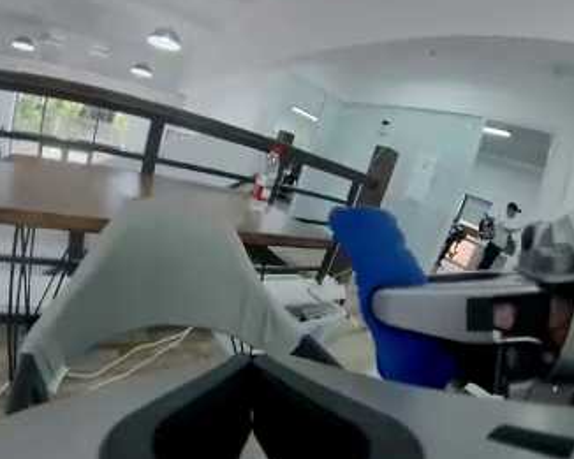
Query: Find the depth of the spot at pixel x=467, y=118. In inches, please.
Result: 126.7
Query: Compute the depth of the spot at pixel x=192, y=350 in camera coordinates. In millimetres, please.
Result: 1110
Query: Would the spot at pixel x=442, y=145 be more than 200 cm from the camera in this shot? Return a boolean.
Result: True
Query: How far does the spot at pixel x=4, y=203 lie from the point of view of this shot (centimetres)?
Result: 30.7
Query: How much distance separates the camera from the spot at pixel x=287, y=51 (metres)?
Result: 2.889
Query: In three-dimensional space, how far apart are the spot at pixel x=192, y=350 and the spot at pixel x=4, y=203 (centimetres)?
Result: 101.3
